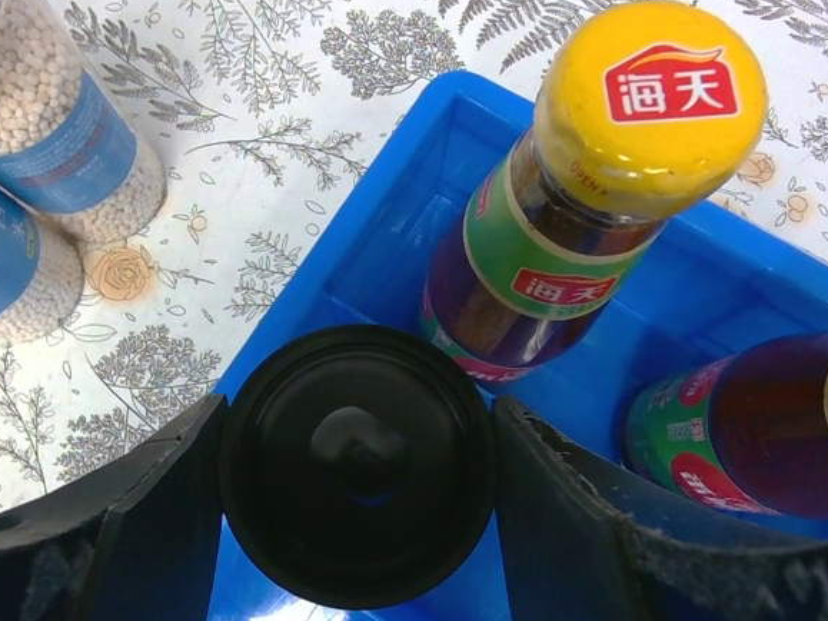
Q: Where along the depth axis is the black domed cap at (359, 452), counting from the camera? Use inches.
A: approximately 4.8 in
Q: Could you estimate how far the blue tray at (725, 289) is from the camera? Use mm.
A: approximately 222 mm
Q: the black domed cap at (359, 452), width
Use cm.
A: approximately 5.8 cm
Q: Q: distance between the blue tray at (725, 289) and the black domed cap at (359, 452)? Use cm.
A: approximately 16.9 cm
